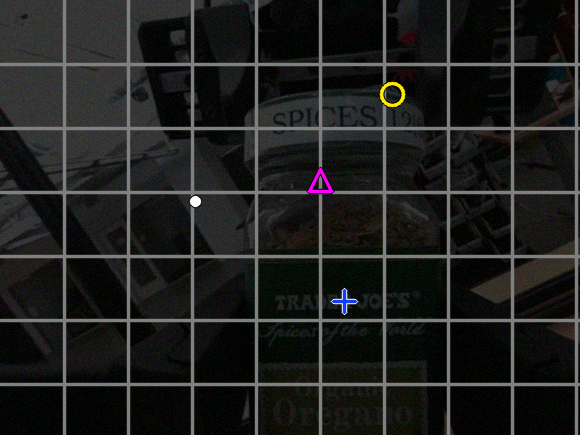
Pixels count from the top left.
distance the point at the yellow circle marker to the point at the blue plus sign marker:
4.4 centimetres
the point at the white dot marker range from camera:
519.0 centimetres
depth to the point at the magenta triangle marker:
8.4 centimetres
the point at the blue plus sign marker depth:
7.8 centimetres
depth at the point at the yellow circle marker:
8.1 centimetres
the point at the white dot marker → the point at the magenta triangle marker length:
526.2 centimetres
